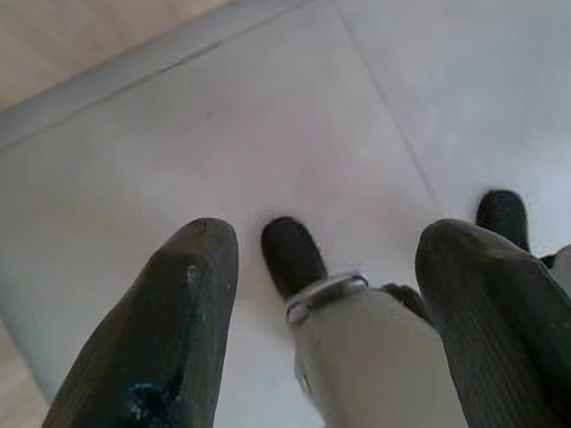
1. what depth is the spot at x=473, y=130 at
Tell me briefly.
That's 0.653 metres.
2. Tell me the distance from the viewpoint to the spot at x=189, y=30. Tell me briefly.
I'd estimate 0.621 metres.
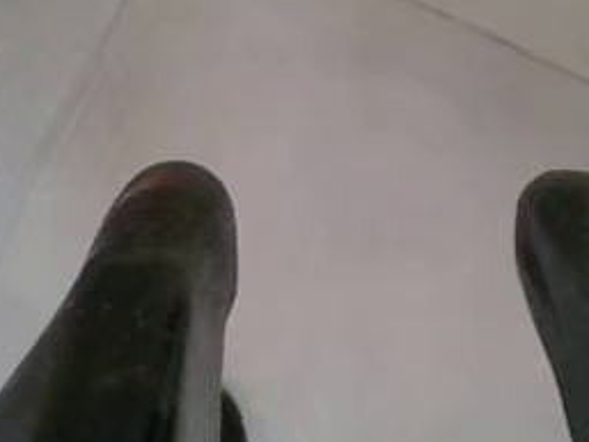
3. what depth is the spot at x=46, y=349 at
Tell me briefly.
That's 0.067 metres.
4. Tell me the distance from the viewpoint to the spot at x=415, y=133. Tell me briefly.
I'd estimate 0.677 metres.
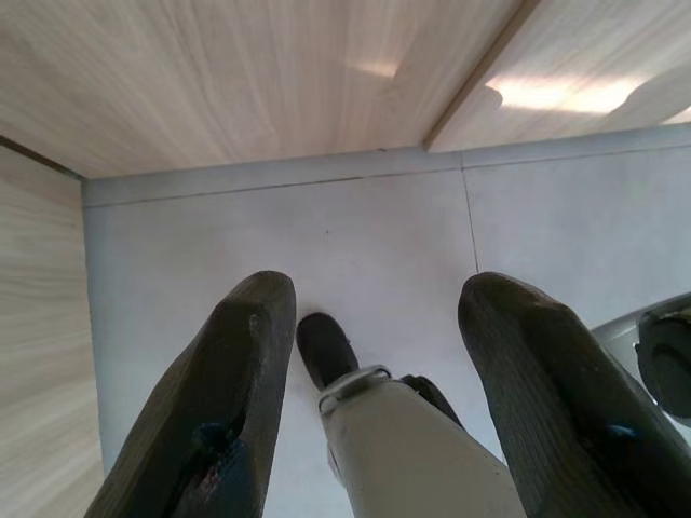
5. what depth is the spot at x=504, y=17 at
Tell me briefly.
That's 0.322 metres.
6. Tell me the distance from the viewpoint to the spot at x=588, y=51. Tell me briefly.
I'd estimate 0.373 metres.
